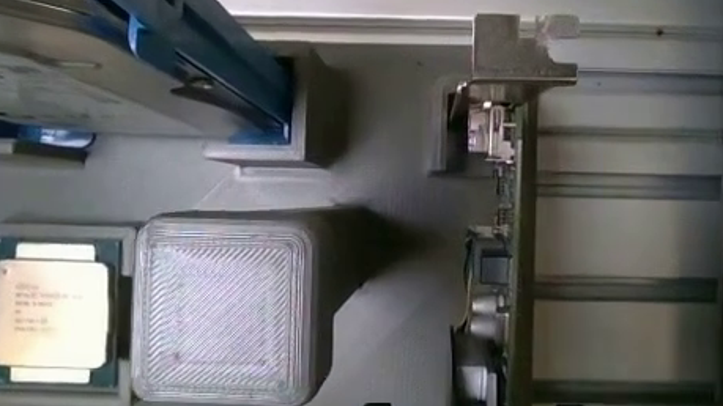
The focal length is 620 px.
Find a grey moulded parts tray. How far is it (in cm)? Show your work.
Position in the image: (240, 293)
Edges: (256, 213), (256, 405)
Apparent size = 405 - 213 = 192 px
Actual size ≈ 2.8 cm
Distance = focal length * actual size / apparent size = 620 * 2.8 / 192 = 9.0 cm
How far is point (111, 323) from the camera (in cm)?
21.8
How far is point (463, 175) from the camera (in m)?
0.231
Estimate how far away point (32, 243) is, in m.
0.221
